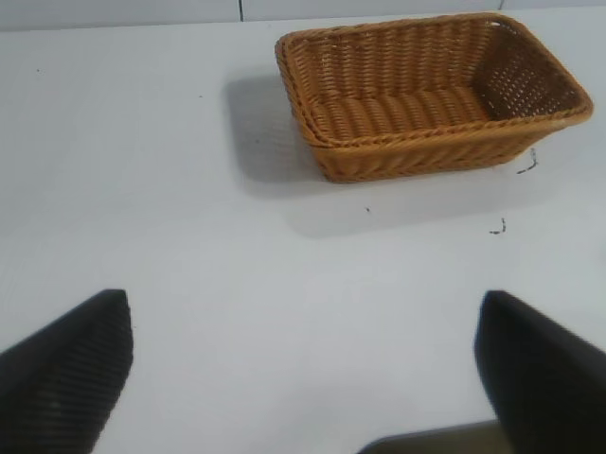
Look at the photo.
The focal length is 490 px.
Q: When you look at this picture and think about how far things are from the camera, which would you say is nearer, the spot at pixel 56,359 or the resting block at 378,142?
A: I don't see the resting block anywhere in the frame.
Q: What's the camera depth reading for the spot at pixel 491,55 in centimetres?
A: 52.5 centimeters
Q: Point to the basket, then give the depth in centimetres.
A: 431,95, 54.0 centimeters
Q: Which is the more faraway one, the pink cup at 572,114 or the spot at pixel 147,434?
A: I can't find the pink cup in this picture.
